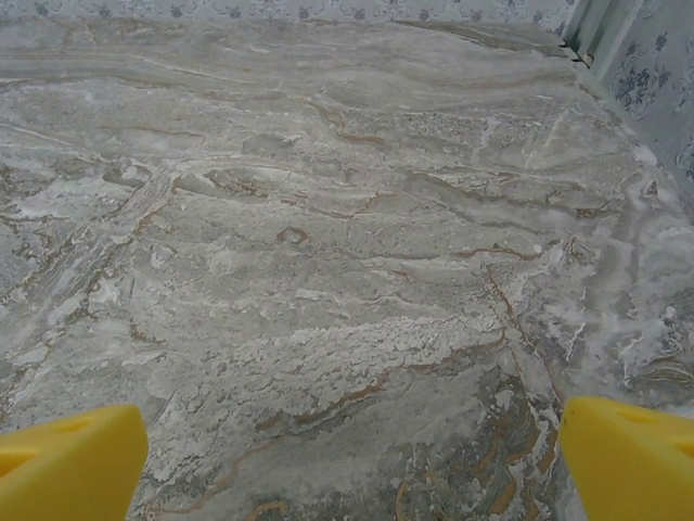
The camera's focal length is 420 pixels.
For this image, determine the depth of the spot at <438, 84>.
The camera is 12.5 inches from the spot at <438, 84>.
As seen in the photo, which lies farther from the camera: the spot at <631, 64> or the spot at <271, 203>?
It's the spot at <631, 64>.
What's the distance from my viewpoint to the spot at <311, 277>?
Close to 7.8 inches.
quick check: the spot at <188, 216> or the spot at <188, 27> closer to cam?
The spot at <188, 216>.
